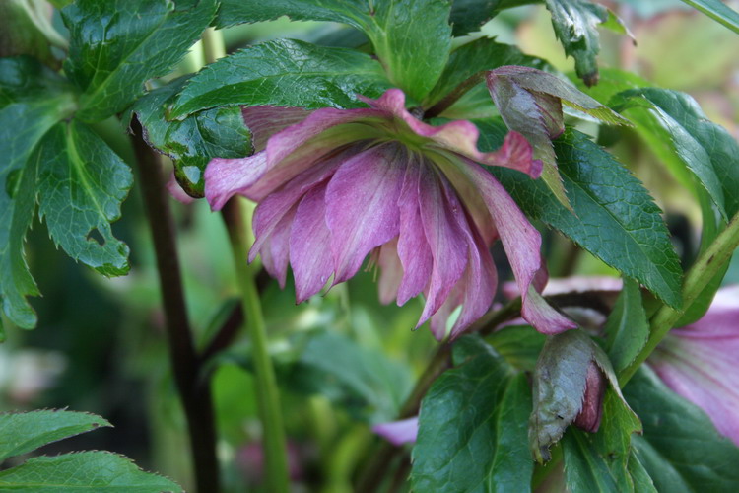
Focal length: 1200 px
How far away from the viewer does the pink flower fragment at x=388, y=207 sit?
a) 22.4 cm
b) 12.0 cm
a)
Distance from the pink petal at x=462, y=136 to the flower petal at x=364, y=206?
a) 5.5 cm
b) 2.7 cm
b)
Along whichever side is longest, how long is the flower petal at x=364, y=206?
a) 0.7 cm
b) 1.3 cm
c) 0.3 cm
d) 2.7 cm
d)
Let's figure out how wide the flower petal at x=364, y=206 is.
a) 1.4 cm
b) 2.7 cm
a)
